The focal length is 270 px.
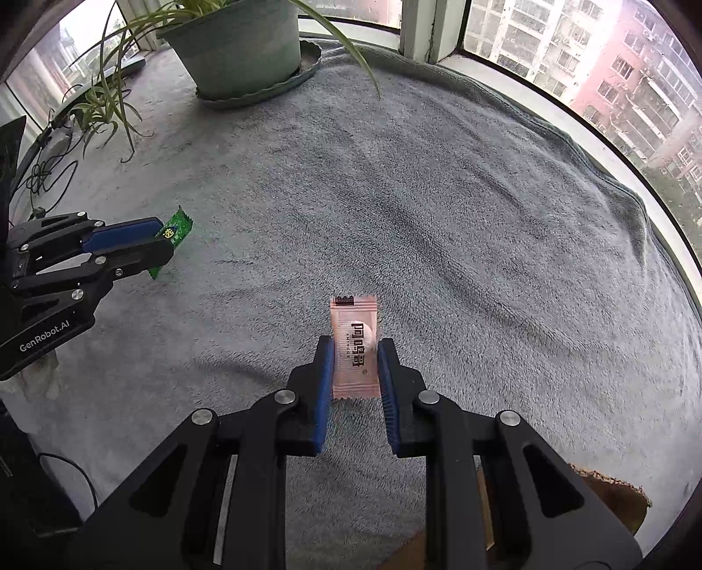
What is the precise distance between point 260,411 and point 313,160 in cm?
17.5

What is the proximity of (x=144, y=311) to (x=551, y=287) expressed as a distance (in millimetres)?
296

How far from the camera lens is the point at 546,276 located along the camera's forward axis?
0.505 feet

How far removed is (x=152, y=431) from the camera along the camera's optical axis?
0.427ft

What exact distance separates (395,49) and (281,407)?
347 millimetres

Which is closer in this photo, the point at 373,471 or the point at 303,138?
the point at 373,471

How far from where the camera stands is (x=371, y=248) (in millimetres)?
165

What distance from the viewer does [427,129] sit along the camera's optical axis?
19.7 centimetres

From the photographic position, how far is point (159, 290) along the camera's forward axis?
0.163 metres

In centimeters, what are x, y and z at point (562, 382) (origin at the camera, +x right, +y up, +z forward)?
(14.1, -7.0, 13.1)

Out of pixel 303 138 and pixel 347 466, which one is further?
pixel 303 138

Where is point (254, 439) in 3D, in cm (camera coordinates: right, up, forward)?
(-2.6, -4.3, 5.9)

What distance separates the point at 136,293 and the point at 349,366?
0.582 feet

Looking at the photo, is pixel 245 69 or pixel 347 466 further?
pixel 245 69

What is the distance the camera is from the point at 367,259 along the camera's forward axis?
0.163 m

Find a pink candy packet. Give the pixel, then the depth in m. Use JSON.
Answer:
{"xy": [353, 347], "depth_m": 0.122}

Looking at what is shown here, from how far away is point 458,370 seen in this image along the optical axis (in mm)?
140

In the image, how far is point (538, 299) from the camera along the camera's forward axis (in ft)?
0.490
